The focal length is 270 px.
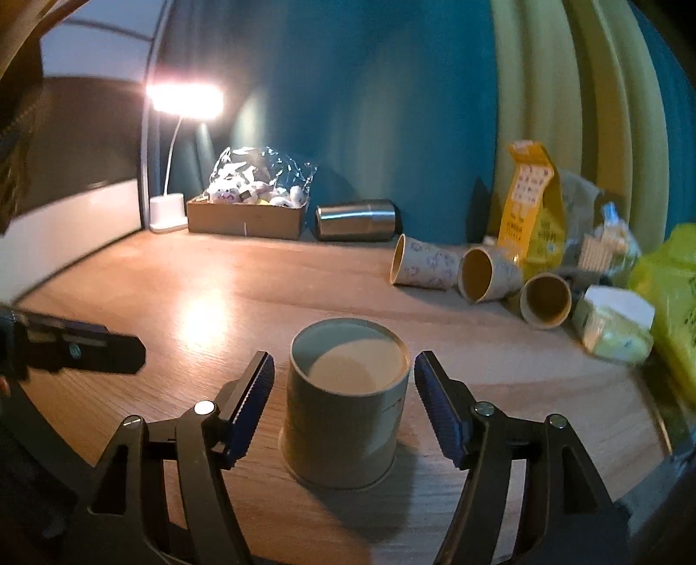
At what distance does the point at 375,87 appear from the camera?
473 millimetres

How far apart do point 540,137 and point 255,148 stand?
0.678m

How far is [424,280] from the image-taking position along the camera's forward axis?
351 mm

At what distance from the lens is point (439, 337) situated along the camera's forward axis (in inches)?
10.58

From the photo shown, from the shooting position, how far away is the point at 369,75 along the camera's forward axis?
46.0 centimetres

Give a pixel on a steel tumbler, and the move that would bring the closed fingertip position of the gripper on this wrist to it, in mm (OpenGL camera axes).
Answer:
(357,219), offset (23, 164, -383)

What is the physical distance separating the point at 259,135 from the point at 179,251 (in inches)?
12.54

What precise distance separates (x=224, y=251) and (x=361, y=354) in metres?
0.394

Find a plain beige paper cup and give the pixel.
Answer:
(348, 404)

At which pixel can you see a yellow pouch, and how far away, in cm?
[530, 204], 39.2 cm

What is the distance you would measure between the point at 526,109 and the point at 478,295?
510 mm

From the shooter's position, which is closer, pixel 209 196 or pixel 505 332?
pixel 505 332

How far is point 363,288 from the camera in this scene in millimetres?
358

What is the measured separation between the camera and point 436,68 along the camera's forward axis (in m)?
0.435

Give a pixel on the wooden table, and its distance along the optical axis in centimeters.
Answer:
[195,304], 27.7 centimeters

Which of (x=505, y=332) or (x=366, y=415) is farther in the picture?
(x=505, y=332)

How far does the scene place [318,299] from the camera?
322 millimetres

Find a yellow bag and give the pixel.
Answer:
(670, 283)

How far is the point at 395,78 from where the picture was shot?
1.506 feet

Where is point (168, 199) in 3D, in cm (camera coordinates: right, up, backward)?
(-41.8, 20.4, -51.5)

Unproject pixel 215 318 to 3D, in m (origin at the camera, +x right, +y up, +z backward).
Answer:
(-0.135, -0.035, -0.260)

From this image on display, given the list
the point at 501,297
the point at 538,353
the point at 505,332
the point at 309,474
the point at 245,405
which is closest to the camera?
the point at 245,405
